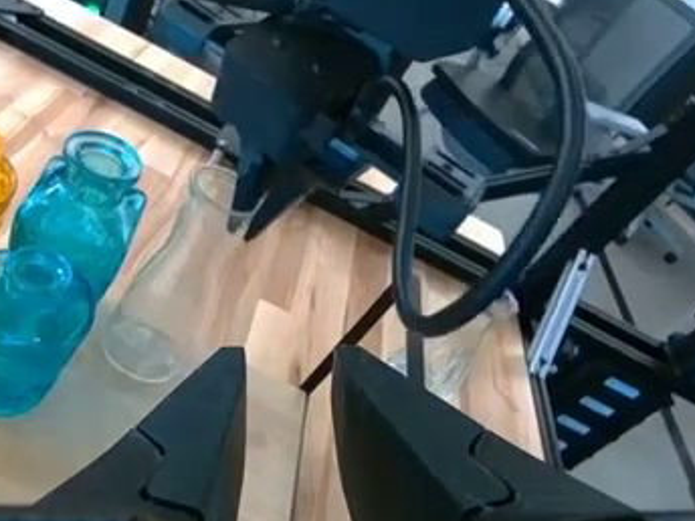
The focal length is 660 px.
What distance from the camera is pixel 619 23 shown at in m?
2.654

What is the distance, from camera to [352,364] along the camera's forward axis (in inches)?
3.83

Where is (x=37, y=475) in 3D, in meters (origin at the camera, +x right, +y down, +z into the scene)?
(-0.171, 0.119, 0.337)

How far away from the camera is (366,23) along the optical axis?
0.267m

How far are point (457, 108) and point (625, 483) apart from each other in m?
1.439

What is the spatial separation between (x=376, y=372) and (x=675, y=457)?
2.962 metres

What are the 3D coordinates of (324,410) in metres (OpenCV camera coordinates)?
(-0.021, 0.127, 0.557)

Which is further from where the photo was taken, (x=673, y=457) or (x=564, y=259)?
(x=673, y=457)

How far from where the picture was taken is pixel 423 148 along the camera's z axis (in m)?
0.317

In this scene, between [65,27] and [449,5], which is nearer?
[449,5]

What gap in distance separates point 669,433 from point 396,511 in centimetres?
307.6

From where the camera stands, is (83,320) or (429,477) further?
(83,320)

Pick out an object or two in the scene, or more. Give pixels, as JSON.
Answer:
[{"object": "clear vase", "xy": [164, 289]}]

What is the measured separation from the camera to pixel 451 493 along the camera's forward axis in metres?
0.063

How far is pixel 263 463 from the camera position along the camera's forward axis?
42.8cm

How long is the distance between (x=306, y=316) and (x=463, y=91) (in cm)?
210.3

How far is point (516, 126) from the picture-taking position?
2.519 m

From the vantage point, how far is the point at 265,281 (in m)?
0.640
